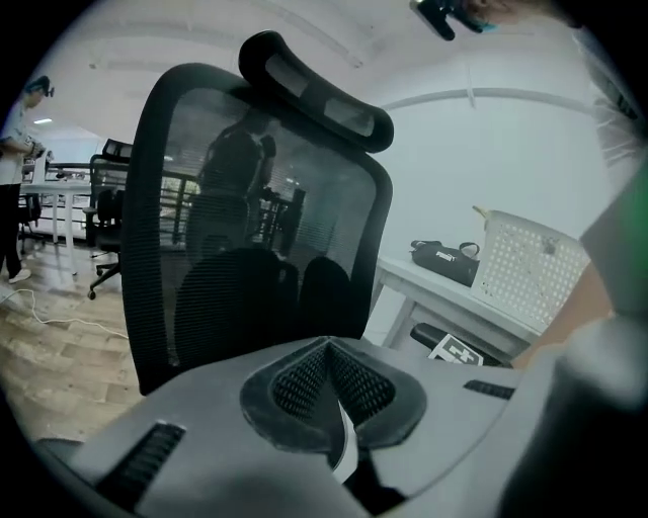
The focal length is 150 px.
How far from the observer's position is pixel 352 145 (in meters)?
0.282

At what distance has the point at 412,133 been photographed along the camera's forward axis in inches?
35.21

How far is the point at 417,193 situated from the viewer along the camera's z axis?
88.6 cm

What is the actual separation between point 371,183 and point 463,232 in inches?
28.45

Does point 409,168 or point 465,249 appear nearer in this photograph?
point 465,249

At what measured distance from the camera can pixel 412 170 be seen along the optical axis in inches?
35.90

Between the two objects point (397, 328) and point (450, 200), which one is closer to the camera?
point (450, 200)

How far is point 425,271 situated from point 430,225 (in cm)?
42.0

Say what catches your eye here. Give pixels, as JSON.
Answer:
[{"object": "hanger", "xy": [346, 452]}]

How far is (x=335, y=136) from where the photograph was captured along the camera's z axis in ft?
0.845

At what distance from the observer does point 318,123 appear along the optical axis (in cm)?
22.9

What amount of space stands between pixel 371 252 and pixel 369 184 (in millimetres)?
161

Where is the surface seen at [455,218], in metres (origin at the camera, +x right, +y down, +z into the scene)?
(0.727, -0.240, 0.705)

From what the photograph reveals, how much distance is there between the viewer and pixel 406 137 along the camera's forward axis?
0.935 metres

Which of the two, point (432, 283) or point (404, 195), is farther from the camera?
point (404, 195)

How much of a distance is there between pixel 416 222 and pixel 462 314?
76.7cm

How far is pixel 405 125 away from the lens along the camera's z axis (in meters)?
0.937

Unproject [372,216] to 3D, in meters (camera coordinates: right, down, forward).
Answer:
(0.107, -0.105, 0.348)
